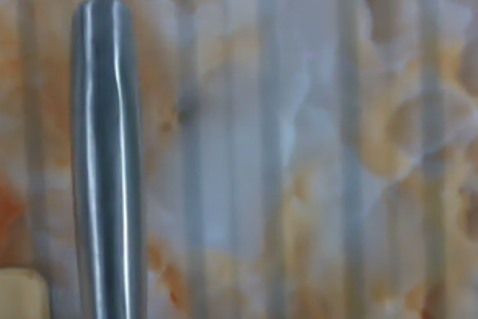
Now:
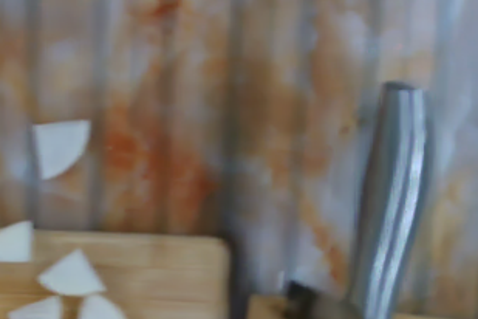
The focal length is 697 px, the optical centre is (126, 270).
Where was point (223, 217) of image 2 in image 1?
[37, 243]
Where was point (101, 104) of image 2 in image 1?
out of view
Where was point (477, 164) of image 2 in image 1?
[326, 153]
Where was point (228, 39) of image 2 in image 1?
[16, 35]
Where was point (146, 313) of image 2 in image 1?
out of view
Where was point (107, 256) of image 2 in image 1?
out of view
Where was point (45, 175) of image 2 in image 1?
out of view
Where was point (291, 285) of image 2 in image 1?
hidden
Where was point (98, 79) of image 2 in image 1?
out of view
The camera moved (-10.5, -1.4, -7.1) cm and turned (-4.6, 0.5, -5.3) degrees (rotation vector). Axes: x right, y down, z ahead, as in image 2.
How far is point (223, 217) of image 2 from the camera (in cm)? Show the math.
Same point in image 1: (37, 243)
Lens distortion: small
Corrected for the turn = (37, 243) rotated by (4.6, -0.5, 5.3) degrees = (36, 178)
Disparity in x = 36 − 223 = -187 px
Pixels from centre = 36 − 126 = -90 px
Depth = (focal length × move right − pixels from centre × move ahead) / disparity = (697 × (-10.5) − (-90) × (-7.1)) / (-187) = (-7318.5 − 639) / (-187) = -7957.5 / (-187) = 42.6 cm
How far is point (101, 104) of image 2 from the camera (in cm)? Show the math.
Same point in image 1: out of view, so can't triangulate
Depth by eye ≈ 41.8 cm
